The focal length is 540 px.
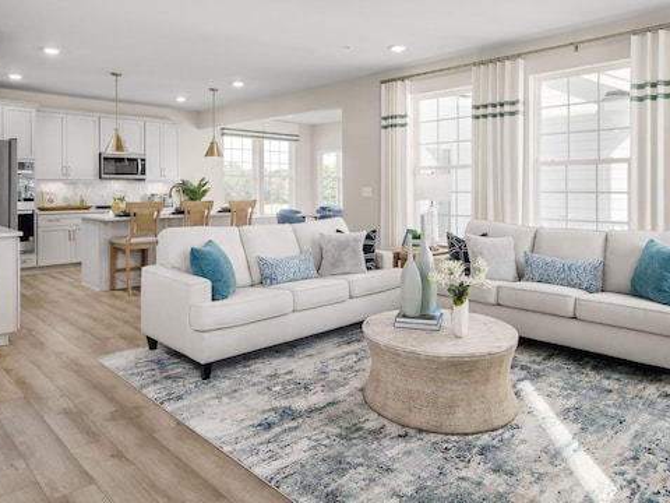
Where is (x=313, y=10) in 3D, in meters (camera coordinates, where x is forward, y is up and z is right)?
(4.36, 1.96, -0.18)

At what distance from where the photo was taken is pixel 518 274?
4.66 meters

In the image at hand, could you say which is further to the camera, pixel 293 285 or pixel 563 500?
pixel 293 285

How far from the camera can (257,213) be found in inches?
427

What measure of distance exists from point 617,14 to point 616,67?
51cm

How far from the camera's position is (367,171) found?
6.77m

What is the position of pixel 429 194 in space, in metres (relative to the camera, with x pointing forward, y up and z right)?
(4.75, 0.50, 0.83)

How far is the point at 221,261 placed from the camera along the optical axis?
12.1ft

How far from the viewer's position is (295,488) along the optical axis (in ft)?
7.17

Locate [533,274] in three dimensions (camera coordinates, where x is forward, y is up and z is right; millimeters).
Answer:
(4407, -187, 1608)

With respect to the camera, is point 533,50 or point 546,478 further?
point 533,50

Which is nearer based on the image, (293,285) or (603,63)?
(293,285)

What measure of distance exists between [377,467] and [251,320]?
1549 millimetres

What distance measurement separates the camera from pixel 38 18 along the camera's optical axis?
14.7 ft

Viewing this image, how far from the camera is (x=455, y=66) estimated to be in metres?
5.85

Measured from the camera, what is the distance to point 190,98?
8.35m

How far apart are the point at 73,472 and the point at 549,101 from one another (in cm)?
508

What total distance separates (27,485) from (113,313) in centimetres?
318

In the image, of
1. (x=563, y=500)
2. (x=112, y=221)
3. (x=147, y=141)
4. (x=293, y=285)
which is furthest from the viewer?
(x=147, y=141)

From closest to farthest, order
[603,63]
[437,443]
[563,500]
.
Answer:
[563,500] < [437,443] < [603,63]

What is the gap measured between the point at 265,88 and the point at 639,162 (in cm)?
492

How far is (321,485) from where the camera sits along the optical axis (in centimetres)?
220

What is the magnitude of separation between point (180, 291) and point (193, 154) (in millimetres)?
6678
